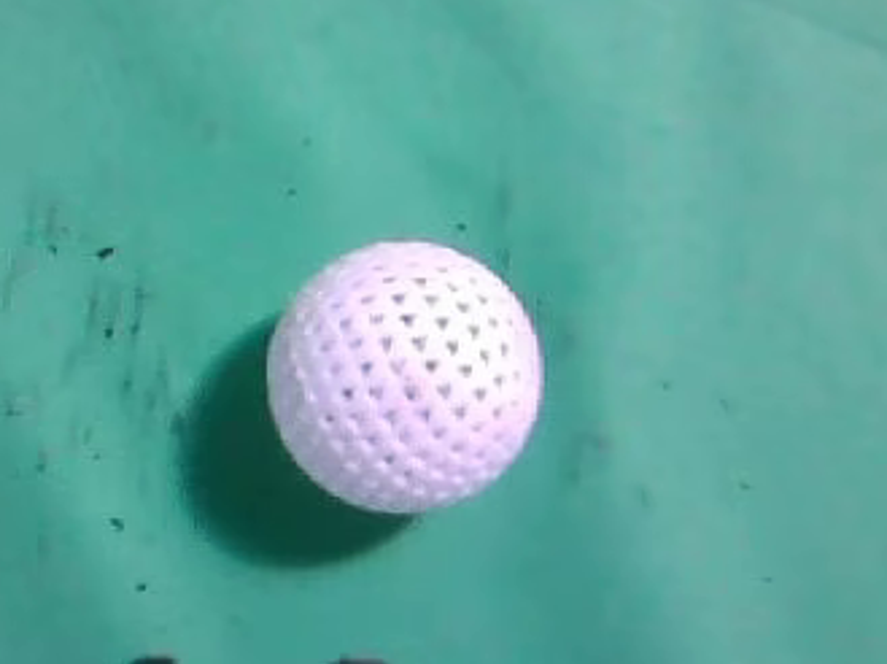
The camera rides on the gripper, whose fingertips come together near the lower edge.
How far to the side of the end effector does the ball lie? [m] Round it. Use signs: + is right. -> +0.02
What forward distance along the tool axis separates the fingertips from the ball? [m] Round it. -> 0.07
